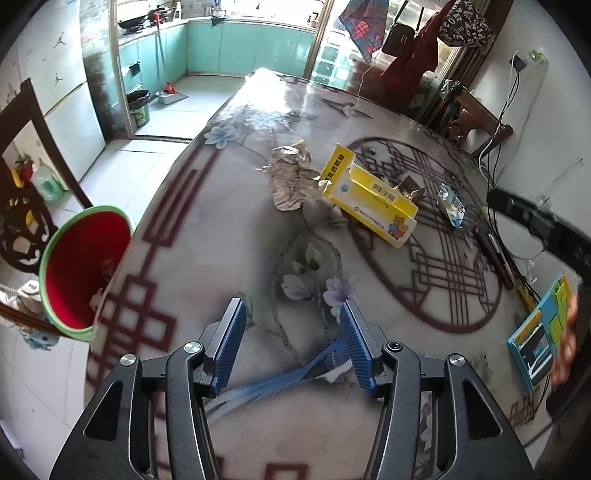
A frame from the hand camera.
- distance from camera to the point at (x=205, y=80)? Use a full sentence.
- The point at (x=205, y=80) lies at roughly 193.1 cm from the camera.
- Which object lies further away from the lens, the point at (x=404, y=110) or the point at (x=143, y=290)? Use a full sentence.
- Between the point at (x=143, y=290) and the point at (x=404, y=110), the one that lies farther from the camera is the point at (x=404, y=110).
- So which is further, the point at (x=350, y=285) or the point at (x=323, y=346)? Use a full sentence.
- For the point at (x=350, y=285) versus the point at (x=323, y=346), the deeper object is the point at (x=350, y=285).
